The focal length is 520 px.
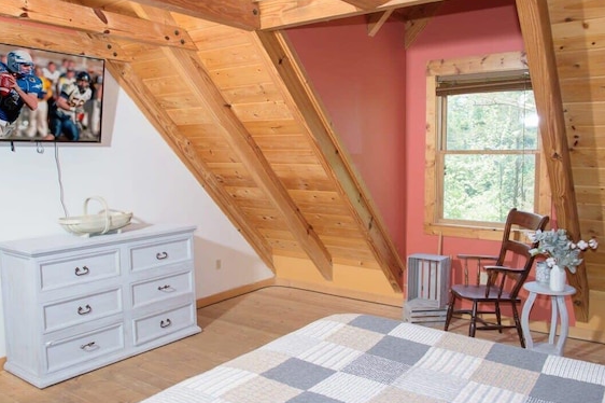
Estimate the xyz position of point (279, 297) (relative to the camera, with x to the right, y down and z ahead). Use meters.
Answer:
(-0.21, 0.89, 4.81)

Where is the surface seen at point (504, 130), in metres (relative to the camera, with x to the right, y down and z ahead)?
(1.53, -0.53, 4.01)

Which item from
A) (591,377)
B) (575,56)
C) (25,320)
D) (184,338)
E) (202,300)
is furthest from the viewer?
(202,300)

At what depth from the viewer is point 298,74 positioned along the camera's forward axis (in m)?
3.25

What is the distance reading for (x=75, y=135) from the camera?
11.3 ft

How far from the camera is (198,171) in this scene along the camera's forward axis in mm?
4428

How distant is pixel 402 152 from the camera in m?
4.43

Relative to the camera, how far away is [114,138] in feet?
12.5

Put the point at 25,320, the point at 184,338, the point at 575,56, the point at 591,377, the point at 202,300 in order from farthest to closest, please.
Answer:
the point at 202,300 → the point at 184,338 → the point at 25,320 → the point at 575,56 → the point at 591,377

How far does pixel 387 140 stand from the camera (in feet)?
14.0

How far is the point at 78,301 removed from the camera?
3.12 m

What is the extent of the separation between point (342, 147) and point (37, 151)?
2.00 meters

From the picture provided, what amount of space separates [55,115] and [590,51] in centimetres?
303

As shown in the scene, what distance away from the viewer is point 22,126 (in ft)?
10.4

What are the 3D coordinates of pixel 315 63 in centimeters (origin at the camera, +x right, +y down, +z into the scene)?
(9, -91, 344)

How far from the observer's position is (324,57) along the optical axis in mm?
3527

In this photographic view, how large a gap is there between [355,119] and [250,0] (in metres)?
1.25

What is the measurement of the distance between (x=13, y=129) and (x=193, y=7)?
142cm

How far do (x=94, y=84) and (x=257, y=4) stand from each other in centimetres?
129

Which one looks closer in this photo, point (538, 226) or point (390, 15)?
point (538, 226)

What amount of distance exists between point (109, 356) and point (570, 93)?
3.06 metres

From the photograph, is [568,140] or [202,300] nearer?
[568,140]

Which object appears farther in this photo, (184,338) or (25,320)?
(184,338)
